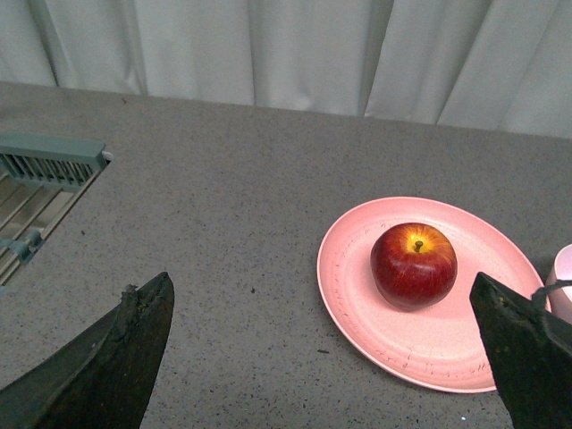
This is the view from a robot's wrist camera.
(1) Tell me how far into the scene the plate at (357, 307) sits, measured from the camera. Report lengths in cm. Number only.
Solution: 35.8
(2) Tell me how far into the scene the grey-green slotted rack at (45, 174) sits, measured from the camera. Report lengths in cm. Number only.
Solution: 57.9
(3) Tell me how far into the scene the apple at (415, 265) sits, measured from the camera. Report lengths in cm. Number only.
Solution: 31.3
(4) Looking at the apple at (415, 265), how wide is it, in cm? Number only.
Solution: 7.6
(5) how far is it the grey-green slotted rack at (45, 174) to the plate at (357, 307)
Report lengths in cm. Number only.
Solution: 54.1
